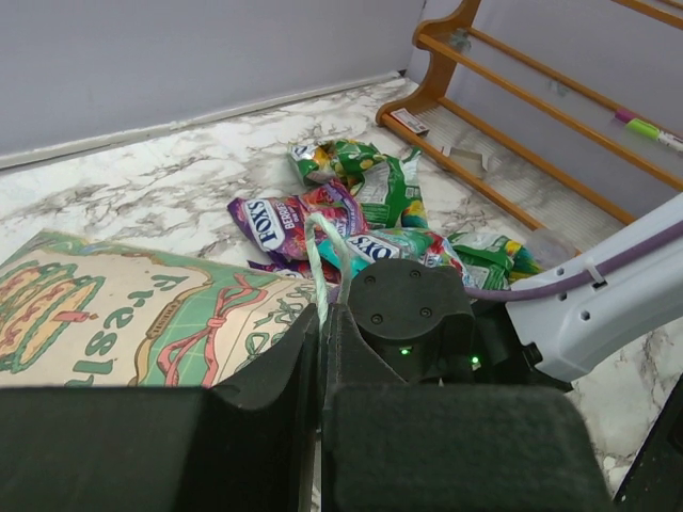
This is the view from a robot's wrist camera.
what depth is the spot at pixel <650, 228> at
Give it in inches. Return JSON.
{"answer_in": 9.0}

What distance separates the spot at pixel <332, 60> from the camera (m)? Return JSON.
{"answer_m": 0.803}

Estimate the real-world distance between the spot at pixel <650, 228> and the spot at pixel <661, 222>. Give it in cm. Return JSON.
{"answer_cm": 0.6}

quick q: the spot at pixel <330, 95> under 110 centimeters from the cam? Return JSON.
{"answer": true}

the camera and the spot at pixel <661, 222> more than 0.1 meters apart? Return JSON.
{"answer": true}

